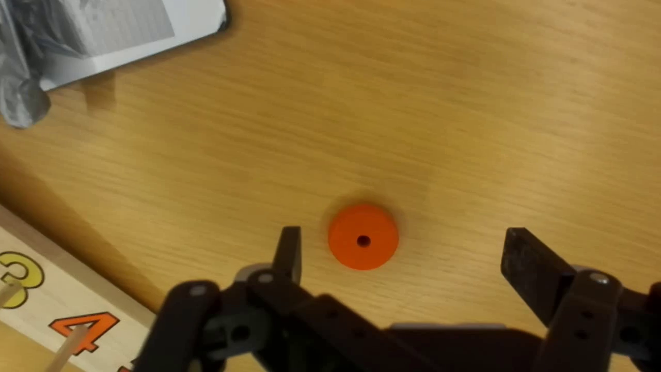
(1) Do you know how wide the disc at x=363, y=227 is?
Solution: 38 millimeters.
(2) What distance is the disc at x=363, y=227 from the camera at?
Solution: 198 millimeters.
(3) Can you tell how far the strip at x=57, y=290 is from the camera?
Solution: 203 millimeters.
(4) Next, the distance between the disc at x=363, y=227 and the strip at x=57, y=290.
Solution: 168 millimeters.
